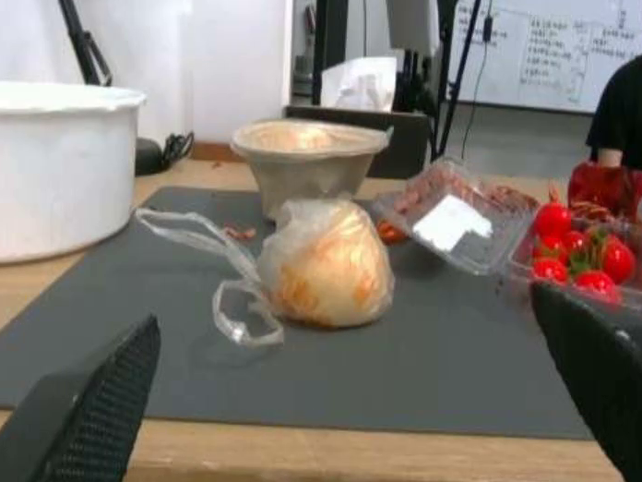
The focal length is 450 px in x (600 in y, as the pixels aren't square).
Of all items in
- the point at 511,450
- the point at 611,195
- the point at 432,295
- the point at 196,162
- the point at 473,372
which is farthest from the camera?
the point at 196,162

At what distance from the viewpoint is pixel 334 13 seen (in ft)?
2.987

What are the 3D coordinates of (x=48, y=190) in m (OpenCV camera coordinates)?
(-0.204, -0.028, 0.328)

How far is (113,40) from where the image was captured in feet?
2.493

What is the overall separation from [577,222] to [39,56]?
0.817 m

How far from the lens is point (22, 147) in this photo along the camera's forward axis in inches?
12.06

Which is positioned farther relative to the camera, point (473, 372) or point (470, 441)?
point (473, 372)

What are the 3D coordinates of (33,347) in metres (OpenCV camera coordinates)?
(-0.160, 0.044, 0.241)

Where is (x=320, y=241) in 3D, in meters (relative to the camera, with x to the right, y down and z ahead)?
(-0.001, 0.001, 0.278)

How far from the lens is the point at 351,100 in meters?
0.745

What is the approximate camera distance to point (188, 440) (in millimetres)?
191

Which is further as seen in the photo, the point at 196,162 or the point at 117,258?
the point at 196,162

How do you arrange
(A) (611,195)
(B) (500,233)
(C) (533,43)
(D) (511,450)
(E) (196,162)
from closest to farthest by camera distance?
(D) (511,450) < (B) (500,233) < (A) (611,195) < (E) (196,162) < (C) (533,43)

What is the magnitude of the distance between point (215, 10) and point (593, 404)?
0.728 m

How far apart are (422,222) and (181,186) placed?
0.331m

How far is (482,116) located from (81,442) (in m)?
2.891

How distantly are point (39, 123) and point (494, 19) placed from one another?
2.583m

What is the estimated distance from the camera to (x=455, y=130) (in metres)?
2.728

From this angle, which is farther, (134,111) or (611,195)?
(611,195)

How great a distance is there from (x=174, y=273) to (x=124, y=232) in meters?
0.104

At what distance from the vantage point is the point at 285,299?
0.280 m

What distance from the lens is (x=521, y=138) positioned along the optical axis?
2770mm

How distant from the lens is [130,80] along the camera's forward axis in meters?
0.775
